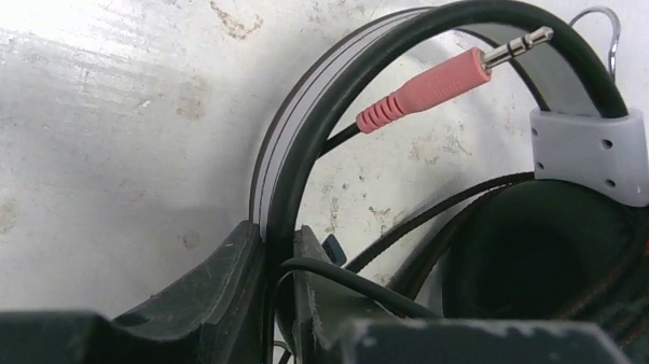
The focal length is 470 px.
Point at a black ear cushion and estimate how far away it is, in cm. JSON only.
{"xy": [546, 238], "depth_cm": 18.2}
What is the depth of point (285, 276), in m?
0.12
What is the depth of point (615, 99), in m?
0.16
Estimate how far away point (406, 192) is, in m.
0.22
